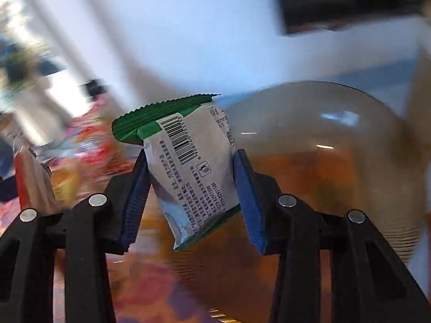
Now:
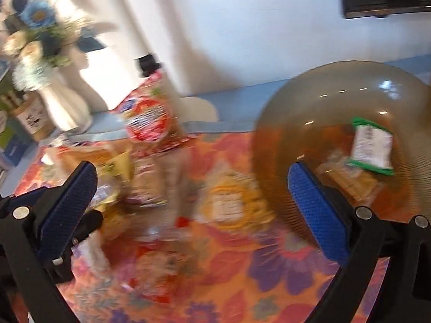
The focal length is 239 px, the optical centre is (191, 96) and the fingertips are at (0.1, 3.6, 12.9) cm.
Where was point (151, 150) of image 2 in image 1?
[98, 173]
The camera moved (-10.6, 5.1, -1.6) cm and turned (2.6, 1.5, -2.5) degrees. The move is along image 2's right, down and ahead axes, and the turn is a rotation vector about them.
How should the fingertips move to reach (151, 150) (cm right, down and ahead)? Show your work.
Match in image 1: (98, 173)
Lens distortion: too large to triangulate
Estimated depth ≈ 36.8 cm
Right of the camera ≈ -6.3 cm
Down from the camera ≈ 8.6 cm
From the fingertips = (right, down, depth) - fingertips = (-6.3, 8.6, 36.8) - (0.1, 3.6, 12.9) = (-6.4, 5.0, 23.9) cm
Is that point where the fingertips would close? no
